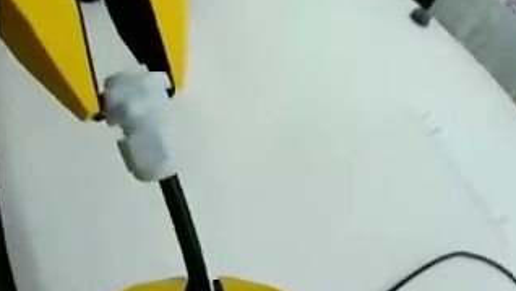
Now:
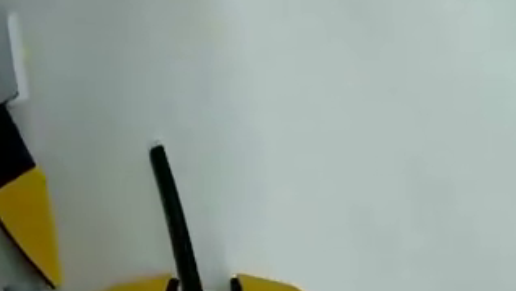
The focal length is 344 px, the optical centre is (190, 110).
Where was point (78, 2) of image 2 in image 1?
hidden
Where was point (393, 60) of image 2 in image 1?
[238, 59]
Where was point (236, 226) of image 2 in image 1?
[183, 129]
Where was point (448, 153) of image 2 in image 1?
[276, 93]
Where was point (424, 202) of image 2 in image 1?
[266, 112]
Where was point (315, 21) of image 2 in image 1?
[195, 48]
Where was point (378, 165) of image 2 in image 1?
[238, 101]
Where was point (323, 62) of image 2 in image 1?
[203, 65]
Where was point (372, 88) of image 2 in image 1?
[229, 72]
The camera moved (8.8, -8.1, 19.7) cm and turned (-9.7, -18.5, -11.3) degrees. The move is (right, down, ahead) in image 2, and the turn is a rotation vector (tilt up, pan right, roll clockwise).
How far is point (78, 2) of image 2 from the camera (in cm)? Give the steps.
In image 1: hidden, so can't triangulate
Depth by eye ≈ 20.7 cm
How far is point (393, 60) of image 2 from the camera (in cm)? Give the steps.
In image 1: (238, 59)
Lens distortion: too large to triangulate
Depth by eye ≈ 20.3 cm
